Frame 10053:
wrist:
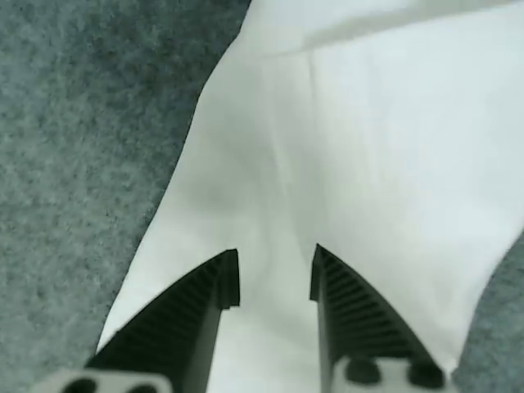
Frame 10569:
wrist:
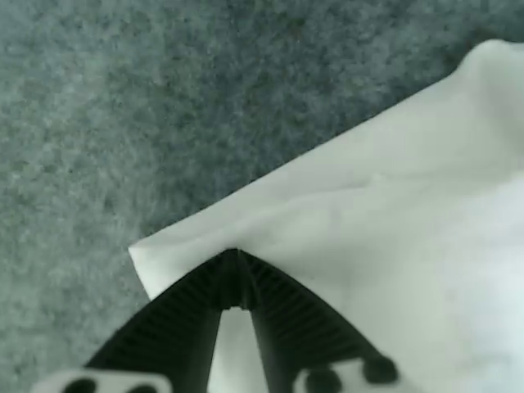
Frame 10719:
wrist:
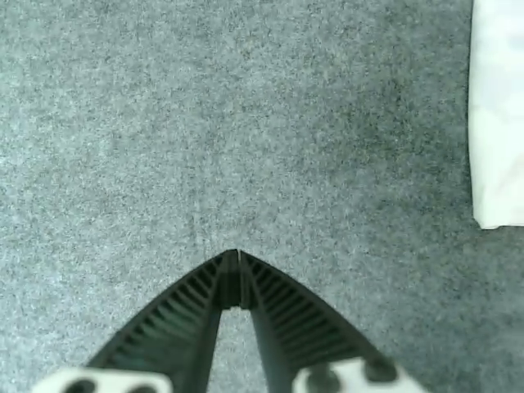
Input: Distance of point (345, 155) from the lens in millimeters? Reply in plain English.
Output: Along the camera's viewing axis, point (345, 155) is 257 millimetres out.
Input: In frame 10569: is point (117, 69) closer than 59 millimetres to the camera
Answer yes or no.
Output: no
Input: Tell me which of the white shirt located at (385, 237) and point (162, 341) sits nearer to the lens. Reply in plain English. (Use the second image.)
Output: Comparing the white shirt located at (385, 237) with point (162, 341), the nearer to the camera is point (162, 341).
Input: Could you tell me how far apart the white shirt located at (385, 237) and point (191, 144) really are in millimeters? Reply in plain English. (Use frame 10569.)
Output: Measured point to point, the white shirt located at (385, 237) and point (191, 144) are 70 millimetres apart.
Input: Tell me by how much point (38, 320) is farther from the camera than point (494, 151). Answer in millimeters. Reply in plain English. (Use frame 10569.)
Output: The depth gap between point (494, 151) and the farther point (38, 320) is 24 millimetres.
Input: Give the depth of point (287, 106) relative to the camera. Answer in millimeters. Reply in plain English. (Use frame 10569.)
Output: The camera is separated from point (287, 106) by 120 millimetres.
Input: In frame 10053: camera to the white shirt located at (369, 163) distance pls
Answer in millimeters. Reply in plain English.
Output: Relative to the camera, the white shirt located at (369, 163) sits at a depth of 145 millimetres.
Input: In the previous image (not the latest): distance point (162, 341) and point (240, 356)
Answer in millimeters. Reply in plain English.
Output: The distance of point (162, 341) from point (240, 356) is about 49 millimetres.
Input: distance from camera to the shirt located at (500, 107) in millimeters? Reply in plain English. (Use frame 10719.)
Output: The photo places the shirt located at (500, 107) at a depth of 247 millimetres.
